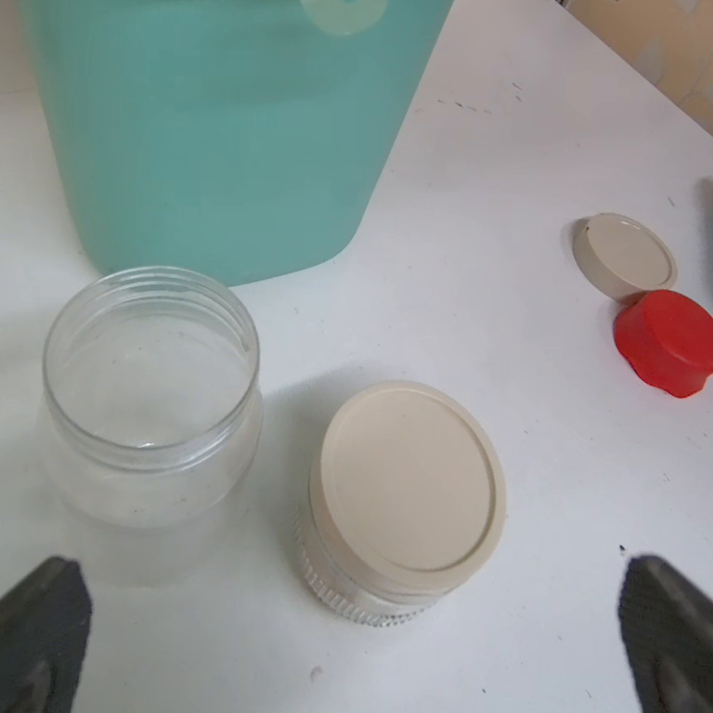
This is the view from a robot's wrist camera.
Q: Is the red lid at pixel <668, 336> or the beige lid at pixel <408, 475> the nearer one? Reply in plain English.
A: Of the beige lid at pixel <408, 475> and the red lid at pixel <668, 336>, the one nearer the lens is the beige lid.
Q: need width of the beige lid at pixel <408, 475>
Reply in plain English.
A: To fit around the beige lid at pixel <408, 475>, the fingers should spread 8.0 cm.
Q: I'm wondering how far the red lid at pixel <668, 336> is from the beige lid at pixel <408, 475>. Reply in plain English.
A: As the crow flies, the beige lid at pixel <408, 475> to the red lid at pixel <668, 336> is 24.8 cm.
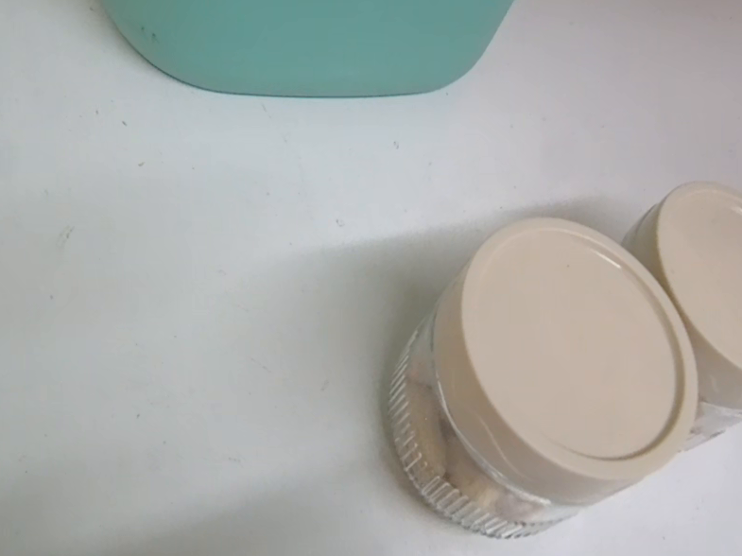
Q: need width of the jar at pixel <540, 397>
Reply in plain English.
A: To fit around the jar at pixel <540, 397>, the fingers should spread 9.9 cm.
